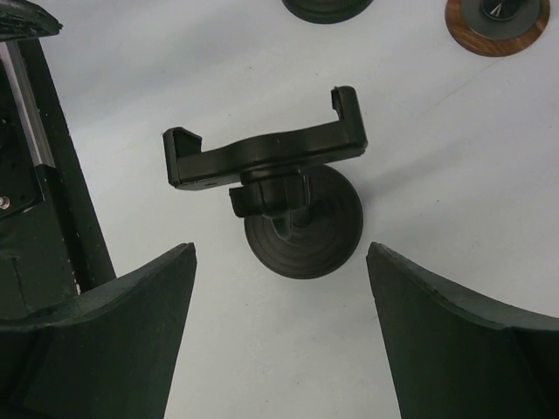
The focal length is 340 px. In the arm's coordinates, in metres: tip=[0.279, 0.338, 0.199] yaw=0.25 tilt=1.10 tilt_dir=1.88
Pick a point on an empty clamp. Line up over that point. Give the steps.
Empty clamp: pixel (262, 148)
Going straight down, the gripper lands at: (305, 268)
Error right in the image ≈ -0.001 m
Error up in the image ≈ 0.032 m
Image right, in the arm's axes = (cos(yaw), sin(yaw)) = (cos(0.25), sin(0.25)) = (0.969, 0.247)
Image up, in the arm's axes = (-sin(yaw), cos(yaw)) = (-0.247, 0.969)
Move = error right * image right + error up * image up = -0.001 * (0.969, 0.247) + 0.032 * (-0.247, 0.969) = (-0.009, 0.031) m
Target = tip + move = (0.279, 0.338) + (-0.009, 0.031) = (0.270, 0.369) m
Distance to move = sqrt((-0.009)^2 + 0.031^2) = 0.032 m
Already lined up (within 0.02 m)? 0.032 >= 0.02, so no
